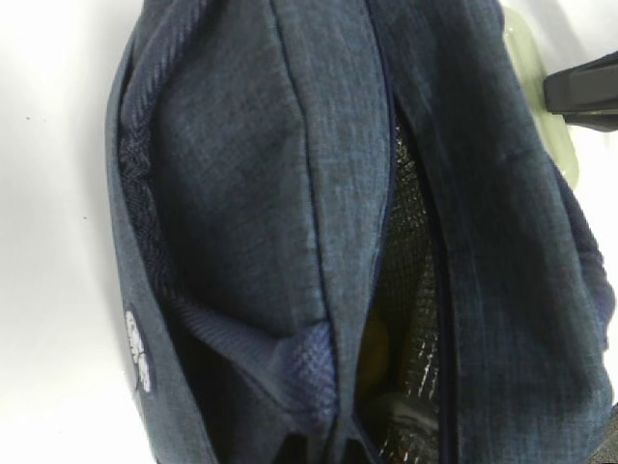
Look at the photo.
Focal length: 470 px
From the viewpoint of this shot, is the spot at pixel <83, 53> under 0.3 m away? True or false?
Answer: True.
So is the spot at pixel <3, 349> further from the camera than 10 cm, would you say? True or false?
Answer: True.
